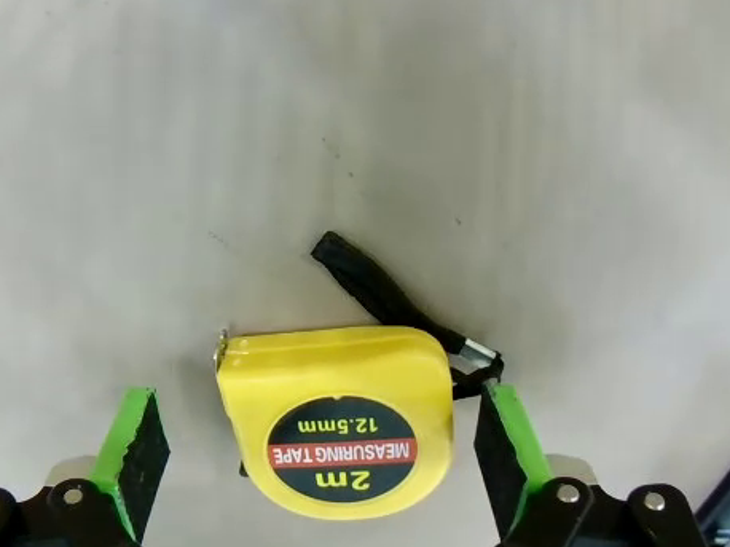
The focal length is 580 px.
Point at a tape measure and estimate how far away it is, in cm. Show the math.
Pixel: (341, 412)
Opposite edges: (235, 431), (451, 416)
Apparent size = √((451 − 235)² + (431 − 416)²) = 217 px
Real size ≈ 5.6 cm
Depth = focal length × real size ÷ apparent size = 580 × 5.6 ÷ 217 = 15.0 cm
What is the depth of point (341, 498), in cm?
14.9
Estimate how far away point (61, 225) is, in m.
0.148
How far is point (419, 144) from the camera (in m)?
0.136
